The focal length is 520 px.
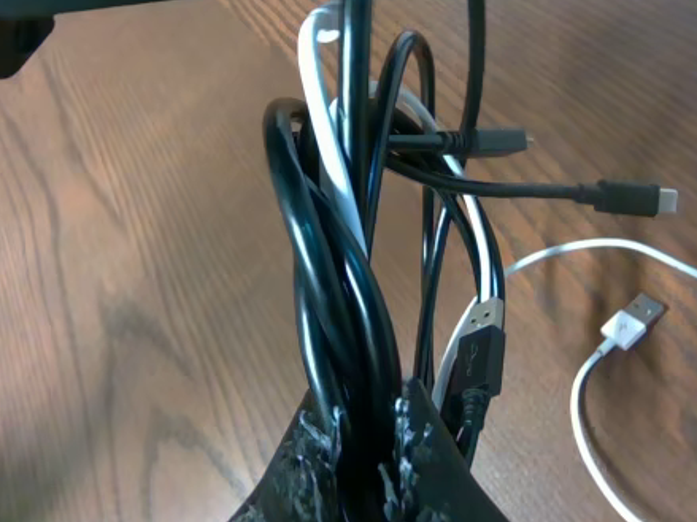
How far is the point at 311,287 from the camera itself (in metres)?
0.087

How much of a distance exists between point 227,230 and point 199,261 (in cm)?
2.9

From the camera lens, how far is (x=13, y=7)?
0.253 feet

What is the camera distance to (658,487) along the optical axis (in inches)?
8.28

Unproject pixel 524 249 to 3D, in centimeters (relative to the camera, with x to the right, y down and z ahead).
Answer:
(9.3, -0.6, 27.1)

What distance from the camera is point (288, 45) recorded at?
415mm

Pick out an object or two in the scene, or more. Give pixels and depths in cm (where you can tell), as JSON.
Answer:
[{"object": "black plug", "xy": [634, 195]}, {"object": "silver plug", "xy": [634, 322], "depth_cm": 23.5}]

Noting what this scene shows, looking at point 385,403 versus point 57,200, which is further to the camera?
point 57,200

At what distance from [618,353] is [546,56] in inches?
7.34

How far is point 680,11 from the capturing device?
0.954 ft

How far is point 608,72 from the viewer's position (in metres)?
0.293

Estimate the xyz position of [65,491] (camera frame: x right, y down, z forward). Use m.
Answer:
(-0.179, 0.146, 0.327)

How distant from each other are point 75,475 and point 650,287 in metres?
0.351

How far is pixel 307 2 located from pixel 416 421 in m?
0.428

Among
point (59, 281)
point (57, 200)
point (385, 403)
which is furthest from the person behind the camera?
point (57, 200)

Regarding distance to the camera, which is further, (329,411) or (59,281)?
(59,281)

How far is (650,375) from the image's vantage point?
22.7 centimetres

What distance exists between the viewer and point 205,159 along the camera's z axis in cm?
39.8
